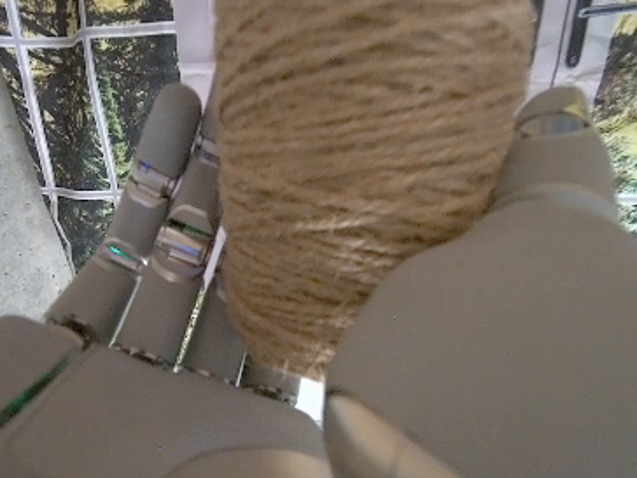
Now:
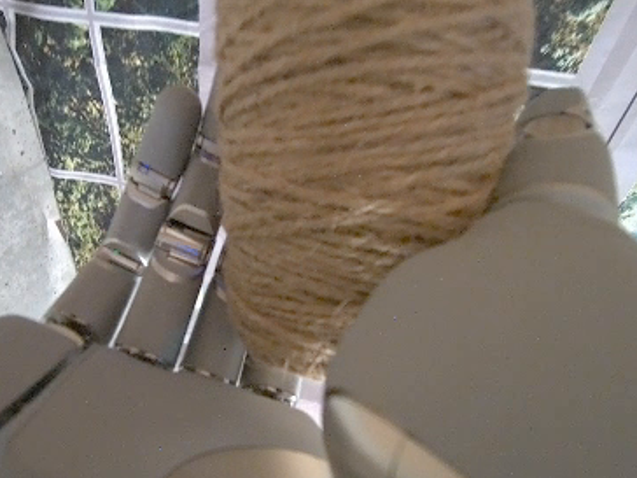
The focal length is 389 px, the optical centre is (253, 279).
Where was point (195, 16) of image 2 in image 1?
hidden
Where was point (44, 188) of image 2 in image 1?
hidden
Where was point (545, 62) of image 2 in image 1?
hidden
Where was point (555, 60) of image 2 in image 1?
hidden
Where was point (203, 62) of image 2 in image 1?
hidden
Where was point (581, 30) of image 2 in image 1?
hidden
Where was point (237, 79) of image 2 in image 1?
on the gripper
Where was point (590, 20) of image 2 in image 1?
hidden
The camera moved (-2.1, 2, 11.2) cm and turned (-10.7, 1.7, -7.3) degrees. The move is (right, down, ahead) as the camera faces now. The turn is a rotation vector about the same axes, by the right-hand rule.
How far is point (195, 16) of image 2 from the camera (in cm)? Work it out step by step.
Same point in image 1: hidden, so can't triangulate
Estimated depth ~ 43.3 cm
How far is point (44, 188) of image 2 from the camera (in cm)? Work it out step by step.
Same point in image 1: hidden, so can't triangulate
Estimated depth ~ 70.0 cm
